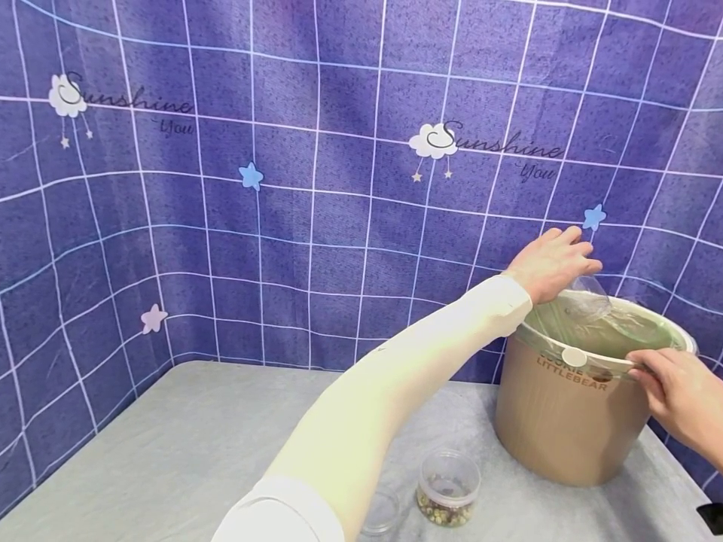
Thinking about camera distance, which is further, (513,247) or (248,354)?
(248,354)

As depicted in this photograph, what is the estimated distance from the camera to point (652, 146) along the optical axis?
1.828 ft

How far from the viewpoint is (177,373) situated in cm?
82.7

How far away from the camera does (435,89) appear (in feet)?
1.748

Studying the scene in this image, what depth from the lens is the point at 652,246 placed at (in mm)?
616

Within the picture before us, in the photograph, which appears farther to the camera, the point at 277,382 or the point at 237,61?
the point at 277,382

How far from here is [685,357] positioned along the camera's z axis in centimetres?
37.1

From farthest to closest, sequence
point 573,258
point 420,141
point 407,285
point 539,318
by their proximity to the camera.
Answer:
point 407,285 > point 539,318 > point 420,141 > point 573,258

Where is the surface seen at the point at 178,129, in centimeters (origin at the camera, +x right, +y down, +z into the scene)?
(-31.2, -27.1, 65.9)

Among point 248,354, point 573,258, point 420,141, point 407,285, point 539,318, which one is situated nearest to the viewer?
point 573,258

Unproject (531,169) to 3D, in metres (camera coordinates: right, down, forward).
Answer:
(0.278, -0.184, 0.559)

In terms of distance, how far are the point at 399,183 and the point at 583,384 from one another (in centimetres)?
44.1

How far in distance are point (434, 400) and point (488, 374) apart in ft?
0.461

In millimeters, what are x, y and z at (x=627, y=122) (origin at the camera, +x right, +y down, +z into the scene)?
(424, -264, 530)

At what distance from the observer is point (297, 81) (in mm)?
595

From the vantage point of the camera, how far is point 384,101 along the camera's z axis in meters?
0.557

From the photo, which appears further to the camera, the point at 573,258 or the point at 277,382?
the point at 277,382

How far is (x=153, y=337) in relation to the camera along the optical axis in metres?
0.787

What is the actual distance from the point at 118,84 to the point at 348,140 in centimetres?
36.9

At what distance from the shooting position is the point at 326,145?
632 millimetres

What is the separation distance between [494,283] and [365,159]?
34.6 centimetres

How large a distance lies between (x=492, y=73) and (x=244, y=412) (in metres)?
0.759

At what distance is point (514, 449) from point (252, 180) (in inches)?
27.00
